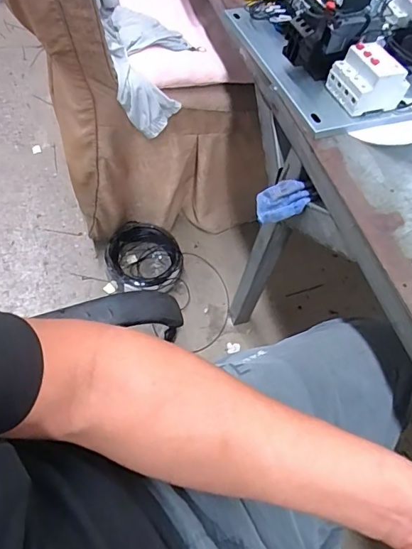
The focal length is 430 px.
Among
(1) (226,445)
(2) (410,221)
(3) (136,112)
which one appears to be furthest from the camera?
(3) (136,112)

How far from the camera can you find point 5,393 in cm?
26.6

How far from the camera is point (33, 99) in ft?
4.338

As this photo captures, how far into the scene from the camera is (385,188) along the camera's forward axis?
1.802 feet

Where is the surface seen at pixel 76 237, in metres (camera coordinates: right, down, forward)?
(-0.356, -0.108, 1.157)

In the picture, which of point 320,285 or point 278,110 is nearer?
point 278,110

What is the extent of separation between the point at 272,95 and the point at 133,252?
0.627 meters

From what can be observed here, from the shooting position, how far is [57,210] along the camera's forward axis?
3.920 feet

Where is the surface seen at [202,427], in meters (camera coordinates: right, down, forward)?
(-0.005, 0.102, 0.327)

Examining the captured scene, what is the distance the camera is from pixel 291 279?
46.40 inches

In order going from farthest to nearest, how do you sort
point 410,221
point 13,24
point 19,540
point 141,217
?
point 13,24
point 141,217
point 410,221
point 19,540

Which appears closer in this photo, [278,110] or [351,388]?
[351,388]

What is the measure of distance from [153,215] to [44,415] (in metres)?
0.867

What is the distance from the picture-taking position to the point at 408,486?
0.340 m

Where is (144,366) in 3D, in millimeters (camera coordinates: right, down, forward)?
(-46, 63, 329)

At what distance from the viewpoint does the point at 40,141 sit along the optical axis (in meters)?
1.287

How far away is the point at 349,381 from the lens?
54.4 centimetres

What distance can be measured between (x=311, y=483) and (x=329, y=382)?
8.47 inches

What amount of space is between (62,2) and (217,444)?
65.8 centimetres

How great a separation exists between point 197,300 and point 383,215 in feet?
2.158

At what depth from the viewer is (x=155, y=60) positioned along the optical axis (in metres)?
0.818

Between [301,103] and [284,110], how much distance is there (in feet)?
0.141

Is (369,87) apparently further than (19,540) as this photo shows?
Yes
